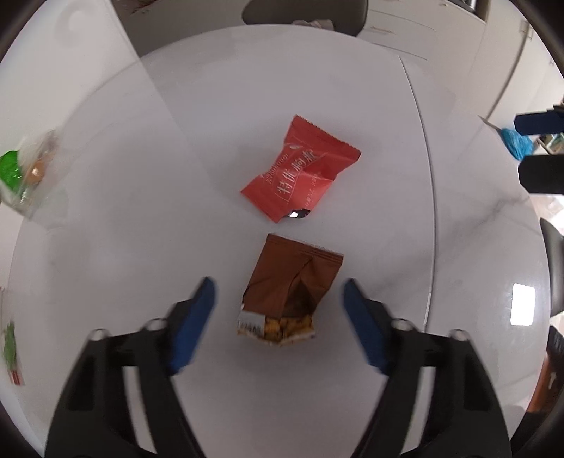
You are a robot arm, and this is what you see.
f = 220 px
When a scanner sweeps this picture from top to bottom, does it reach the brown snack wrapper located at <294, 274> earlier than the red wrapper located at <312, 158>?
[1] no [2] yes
1
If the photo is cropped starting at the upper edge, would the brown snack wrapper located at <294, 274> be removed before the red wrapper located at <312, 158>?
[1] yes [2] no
2
